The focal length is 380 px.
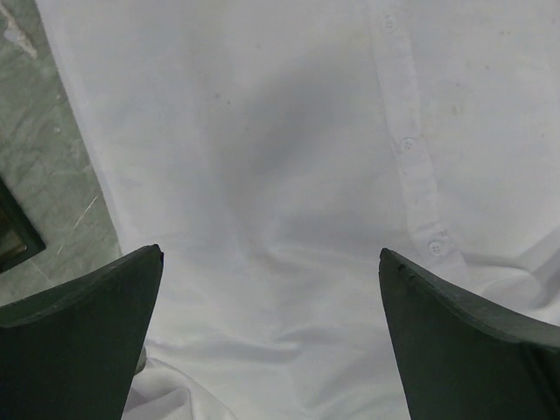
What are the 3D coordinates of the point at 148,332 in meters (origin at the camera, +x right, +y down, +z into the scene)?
(-0.098, 0.091, 0.281)

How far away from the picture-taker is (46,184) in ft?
0.872

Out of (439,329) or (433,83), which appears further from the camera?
(433,83)

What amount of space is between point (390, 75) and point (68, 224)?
25.6cm

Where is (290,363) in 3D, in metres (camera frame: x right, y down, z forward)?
(0.008, 0.115, 0.283)

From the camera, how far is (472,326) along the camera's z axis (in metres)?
0.075

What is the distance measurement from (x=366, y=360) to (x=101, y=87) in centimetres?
27.5

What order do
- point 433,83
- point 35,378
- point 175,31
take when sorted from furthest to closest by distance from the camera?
point 433,83 → point 175,31 → point 35,378

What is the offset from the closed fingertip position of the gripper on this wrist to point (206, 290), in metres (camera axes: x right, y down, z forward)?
(-0.049, 0.041, 0.129)

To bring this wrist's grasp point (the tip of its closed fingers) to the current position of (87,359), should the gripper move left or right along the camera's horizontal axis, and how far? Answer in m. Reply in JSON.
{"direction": "left", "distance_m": 0.044}

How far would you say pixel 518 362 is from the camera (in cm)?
6.0

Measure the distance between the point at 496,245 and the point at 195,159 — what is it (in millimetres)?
243

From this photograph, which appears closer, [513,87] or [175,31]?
[175,31]

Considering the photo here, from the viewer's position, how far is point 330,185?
278mm

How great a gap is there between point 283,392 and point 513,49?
30.9 cm

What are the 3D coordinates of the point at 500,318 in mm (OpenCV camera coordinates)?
(47, 23, 79)

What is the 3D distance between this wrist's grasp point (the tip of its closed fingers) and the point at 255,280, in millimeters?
135

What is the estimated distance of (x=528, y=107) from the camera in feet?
0.937

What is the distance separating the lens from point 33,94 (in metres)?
0.257

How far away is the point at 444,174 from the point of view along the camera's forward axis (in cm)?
28.7

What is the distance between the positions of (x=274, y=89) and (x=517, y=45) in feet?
0.611

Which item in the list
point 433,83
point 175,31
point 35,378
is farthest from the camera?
point 433,83

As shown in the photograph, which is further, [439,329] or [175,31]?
[175,31]

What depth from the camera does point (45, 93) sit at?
0.258 metres

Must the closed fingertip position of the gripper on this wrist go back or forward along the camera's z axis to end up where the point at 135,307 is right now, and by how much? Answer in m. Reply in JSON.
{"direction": "back", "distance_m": 0.026}

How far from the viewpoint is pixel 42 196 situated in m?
0.267

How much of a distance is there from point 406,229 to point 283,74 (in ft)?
0.480
